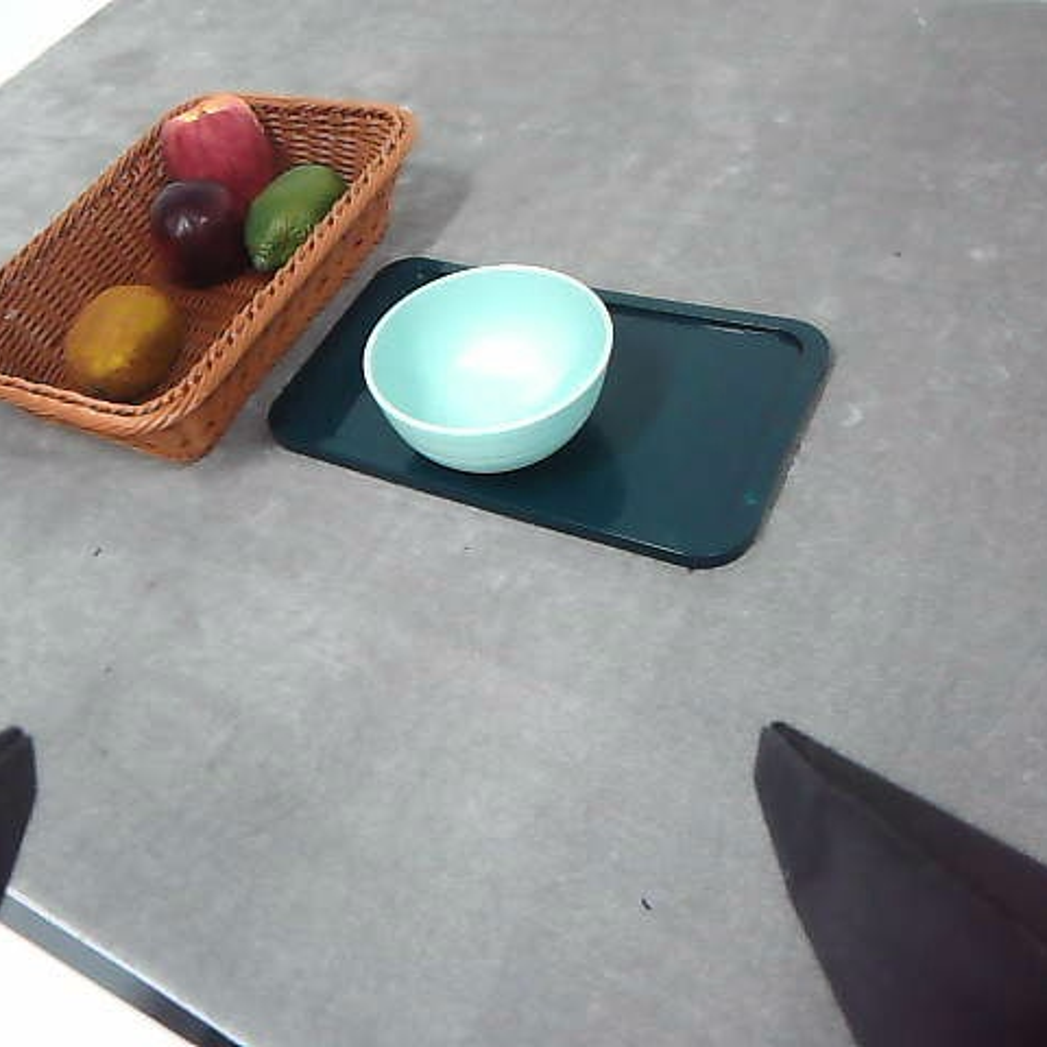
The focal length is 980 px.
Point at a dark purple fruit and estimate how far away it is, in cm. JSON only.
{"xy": [201, 221], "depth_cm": 58.9}
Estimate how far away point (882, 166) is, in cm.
58.5
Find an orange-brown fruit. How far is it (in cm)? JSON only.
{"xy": [125, 337], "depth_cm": 54.0}
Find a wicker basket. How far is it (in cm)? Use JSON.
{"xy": [29, 350], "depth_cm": 60.1}
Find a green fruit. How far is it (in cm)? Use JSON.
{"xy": [291, 212], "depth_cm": 58.0}
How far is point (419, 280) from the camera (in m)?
0.604
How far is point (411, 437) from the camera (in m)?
0.459
